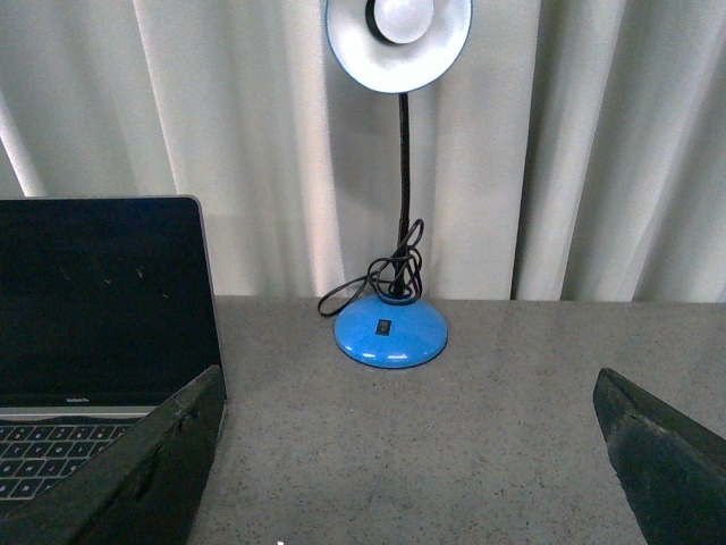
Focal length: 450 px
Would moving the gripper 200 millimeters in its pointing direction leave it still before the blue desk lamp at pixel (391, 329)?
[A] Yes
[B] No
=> [A]
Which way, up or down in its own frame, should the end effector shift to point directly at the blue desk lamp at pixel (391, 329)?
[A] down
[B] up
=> [A]
